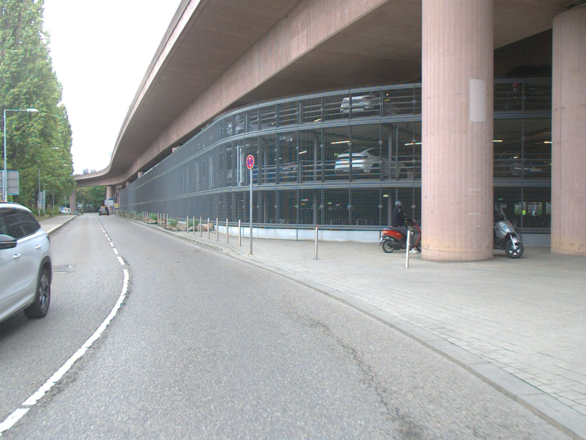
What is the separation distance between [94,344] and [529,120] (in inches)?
898

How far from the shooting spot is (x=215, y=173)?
1437 inches

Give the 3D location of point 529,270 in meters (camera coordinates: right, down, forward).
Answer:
(5.34, 1.08, 13.88)

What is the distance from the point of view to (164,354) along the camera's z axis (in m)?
6.56

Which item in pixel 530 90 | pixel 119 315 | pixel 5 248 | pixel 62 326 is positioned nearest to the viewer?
pixel 5 248

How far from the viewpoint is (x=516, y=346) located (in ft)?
21.3

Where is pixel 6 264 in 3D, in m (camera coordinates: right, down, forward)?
(-3.36, 0.50, 7.14)

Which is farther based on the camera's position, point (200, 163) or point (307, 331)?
point (200, 163)

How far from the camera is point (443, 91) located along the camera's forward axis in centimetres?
1696

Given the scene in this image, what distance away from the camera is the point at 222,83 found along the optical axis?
4110 cm

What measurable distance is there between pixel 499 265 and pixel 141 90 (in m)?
42.9

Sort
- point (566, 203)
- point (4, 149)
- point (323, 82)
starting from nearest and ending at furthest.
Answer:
point (566, 203) → point (323, 82) → point (4, 149)

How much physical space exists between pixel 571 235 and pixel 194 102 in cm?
3774

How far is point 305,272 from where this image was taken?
14121 millimetres

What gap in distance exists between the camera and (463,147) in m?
16.8

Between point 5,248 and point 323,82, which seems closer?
point 5,248

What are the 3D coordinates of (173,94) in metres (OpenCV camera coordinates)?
(-9.60, -9.56, 48.97)

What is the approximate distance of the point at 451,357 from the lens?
627 centimetres

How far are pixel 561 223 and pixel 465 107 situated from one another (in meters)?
5.28

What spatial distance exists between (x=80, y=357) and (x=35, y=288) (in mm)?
2384

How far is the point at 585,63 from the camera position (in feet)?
60.6

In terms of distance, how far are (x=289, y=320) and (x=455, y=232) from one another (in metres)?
9.67
